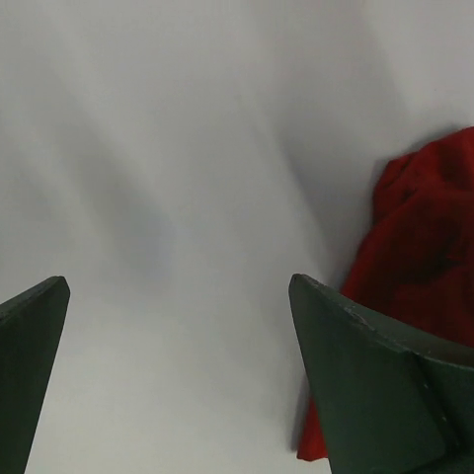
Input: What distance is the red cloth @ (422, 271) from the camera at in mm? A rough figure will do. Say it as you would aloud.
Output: three hundred fifteen millimetres
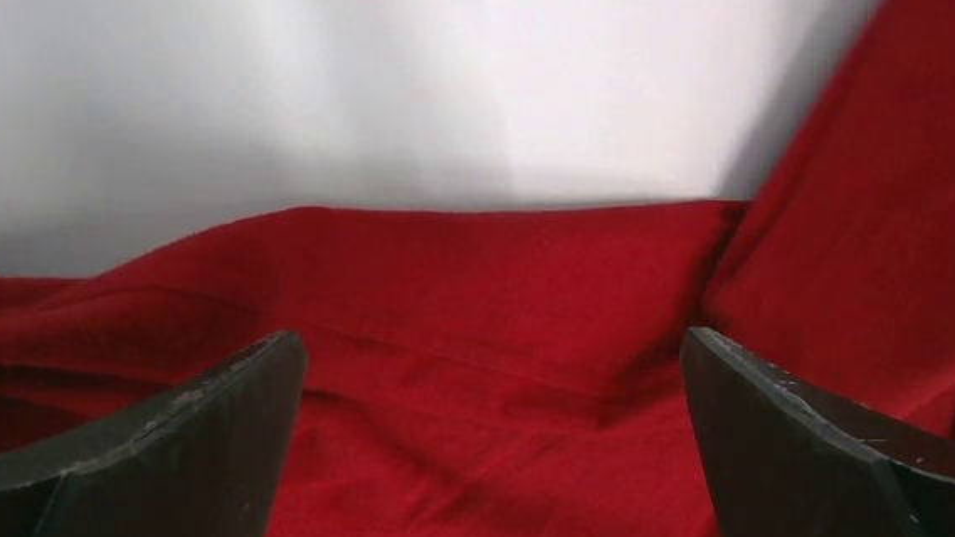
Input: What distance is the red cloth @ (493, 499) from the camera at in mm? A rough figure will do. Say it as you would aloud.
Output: two hundred twenty-three millimetres
